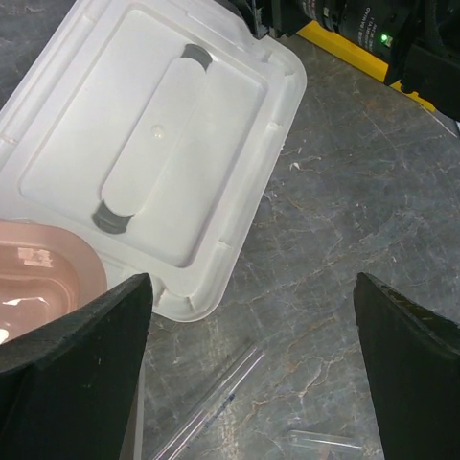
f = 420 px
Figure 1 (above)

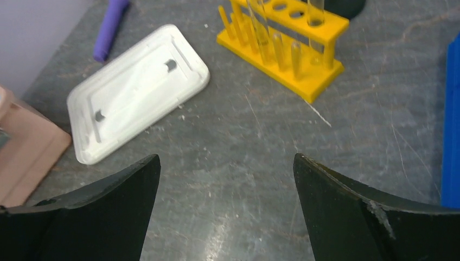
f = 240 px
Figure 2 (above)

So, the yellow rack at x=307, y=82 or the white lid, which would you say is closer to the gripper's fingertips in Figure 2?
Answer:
yellow rack
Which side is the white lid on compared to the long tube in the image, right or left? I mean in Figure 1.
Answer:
left
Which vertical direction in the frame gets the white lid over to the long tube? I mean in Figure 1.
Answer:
down
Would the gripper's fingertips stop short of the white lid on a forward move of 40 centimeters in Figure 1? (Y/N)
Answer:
N
